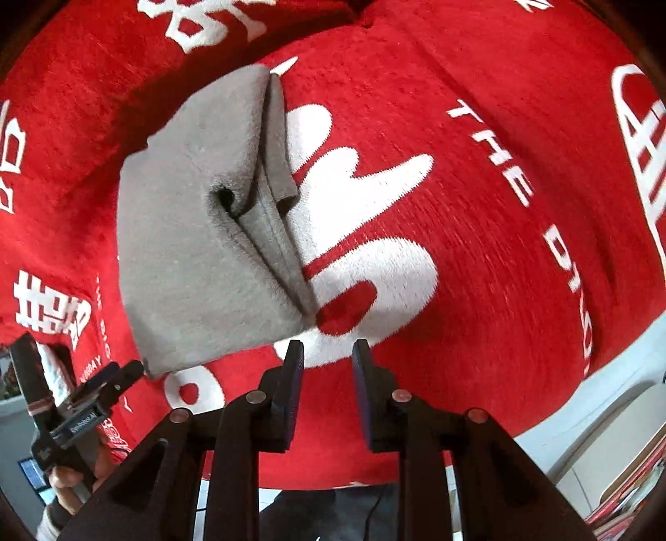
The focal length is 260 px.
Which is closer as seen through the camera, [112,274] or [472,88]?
[472,88]

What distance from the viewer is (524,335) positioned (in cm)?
13.1

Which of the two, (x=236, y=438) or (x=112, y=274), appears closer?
(x=236, y=438)

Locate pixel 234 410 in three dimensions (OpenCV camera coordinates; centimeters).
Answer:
(-3.0, 4.1, 7.1)

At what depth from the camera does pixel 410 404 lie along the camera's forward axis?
74 mm

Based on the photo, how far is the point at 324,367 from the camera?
0.169m

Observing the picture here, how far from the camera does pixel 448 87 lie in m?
0.139

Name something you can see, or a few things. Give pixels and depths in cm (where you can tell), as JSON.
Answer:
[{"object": "garment", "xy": [200, 250]}, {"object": "blanket", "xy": [499, 250], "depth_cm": 13.5}]

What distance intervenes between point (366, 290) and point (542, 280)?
12.3cm

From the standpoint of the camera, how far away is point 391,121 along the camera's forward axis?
0.152m

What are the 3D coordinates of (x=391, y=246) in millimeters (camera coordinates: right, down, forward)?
(38, -21, 152)

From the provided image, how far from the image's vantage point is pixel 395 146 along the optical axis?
0.151m

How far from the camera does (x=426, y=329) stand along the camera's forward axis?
14.9 centimetres

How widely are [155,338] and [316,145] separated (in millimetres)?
218

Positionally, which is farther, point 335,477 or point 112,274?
point 112,274

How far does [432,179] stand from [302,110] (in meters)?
0.120

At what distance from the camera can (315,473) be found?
0.621 feet

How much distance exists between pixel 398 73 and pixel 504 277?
17.5cm
